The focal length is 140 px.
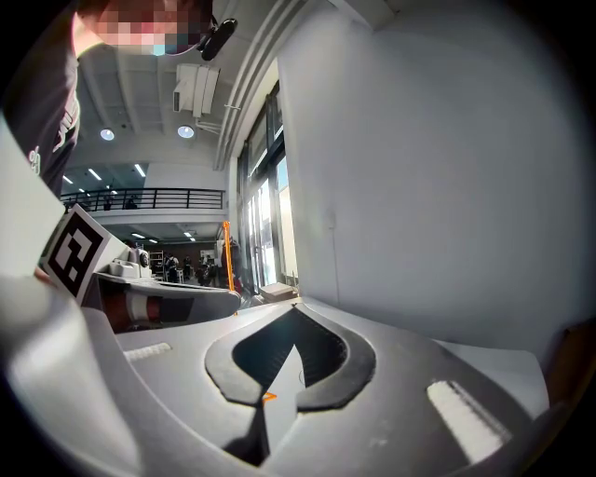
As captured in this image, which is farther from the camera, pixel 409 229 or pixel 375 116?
pixel 375 116

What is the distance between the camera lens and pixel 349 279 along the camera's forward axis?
71.2 centimetres

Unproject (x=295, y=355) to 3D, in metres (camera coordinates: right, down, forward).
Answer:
(-0.010, 0.373, 0.366)

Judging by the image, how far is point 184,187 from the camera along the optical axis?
4.034 meters

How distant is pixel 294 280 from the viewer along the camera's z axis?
5.394 ft

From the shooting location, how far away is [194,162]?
4203mm

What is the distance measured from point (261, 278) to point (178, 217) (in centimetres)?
386.6

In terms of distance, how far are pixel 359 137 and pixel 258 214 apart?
7.507 ft

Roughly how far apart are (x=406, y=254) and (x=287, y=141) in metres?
1.313

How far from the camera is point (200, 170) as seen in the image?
4.372 m

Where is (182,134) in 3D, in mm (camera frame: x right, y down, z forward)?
(-3554, -3120, 3025)

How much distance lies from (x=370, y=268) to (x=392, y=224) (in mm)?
230

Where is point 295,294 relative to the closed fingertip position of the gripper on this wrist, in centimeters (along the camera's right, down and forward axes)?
(-1.9, 41.2, 96.5)

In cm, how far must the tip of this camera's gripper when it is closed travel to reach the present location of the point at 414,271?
57.6

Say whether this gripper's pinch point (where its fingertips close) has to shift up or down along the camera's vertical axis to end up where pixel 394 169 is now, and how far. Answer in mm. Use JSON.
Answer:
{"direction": "up", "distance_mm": 338}

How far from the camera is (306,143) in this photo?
967 mm

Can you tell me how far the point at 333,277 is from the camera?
0.806 m

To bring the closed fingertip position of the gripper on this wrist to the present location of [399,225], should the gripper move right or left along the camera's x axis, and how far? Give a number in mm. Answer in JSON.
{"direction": "right", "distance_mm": 414}

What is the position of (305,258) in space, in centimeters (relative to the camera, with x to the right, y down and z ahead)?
(5.1, 16.2, 102.2)

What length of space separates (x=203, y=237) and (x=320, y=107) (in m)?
7.161

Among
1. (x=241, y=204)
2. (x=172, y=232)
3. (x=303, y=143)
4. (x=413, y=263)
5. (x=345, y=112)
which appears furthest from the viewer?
(x=172, y=232)

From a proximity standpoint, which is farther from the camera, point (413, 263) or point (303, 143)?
point (303, 143)

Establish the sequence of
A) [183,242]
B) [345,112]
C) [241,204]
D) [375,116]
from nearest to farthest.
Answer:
[375,116], [345,112], [241,204], [183,242]

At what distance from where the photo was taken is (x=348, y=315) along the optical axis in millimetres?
617

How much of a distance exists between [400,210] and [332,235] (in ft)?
1.293

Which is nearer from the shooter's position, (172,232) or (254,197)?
(254,197)

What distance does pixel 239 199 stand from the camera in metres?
3.809
